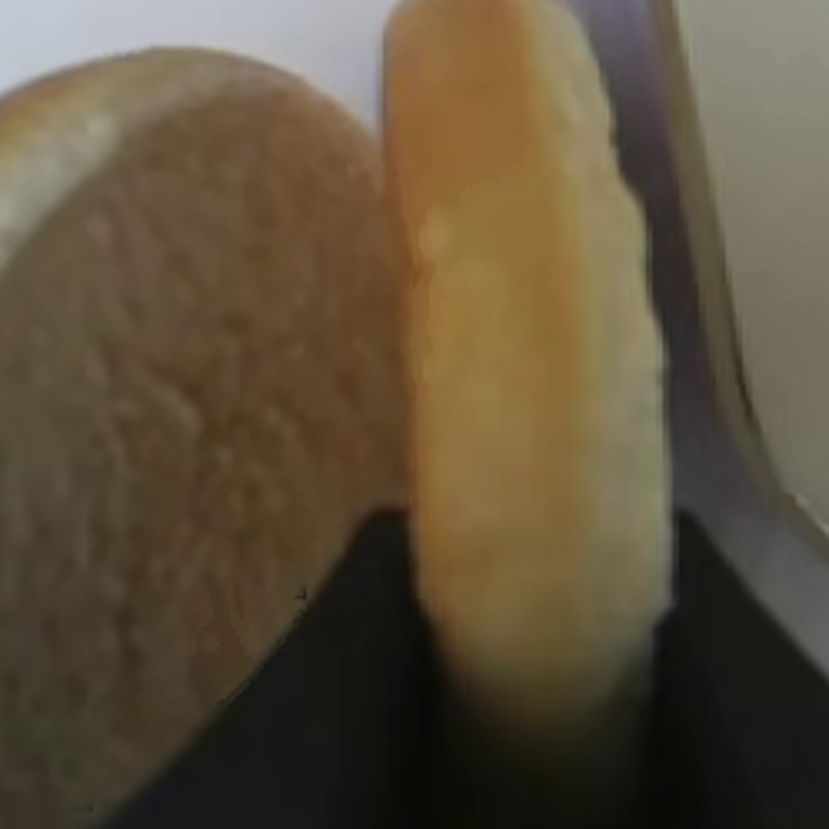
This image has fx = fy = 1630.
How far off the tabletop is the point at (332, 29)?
0.000 m
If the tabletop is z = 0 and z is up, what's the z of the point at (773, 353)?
0.018 m
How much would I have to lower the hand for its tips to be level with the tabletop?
0.067 m
